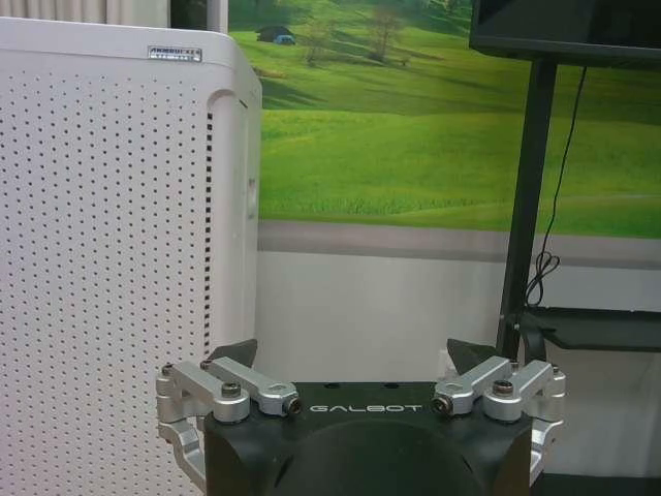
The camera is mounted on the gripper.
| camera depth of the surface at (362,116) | 41.0in |
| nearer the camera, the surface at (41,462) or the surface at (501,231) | the surface at (41,462) |
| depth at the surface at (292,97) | 40.7in |
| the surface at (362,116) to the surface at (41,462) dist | 37.3in |
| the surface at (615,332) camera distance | 36.1in |
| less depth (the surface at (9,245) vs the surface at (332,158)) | the surface at (9,245) |
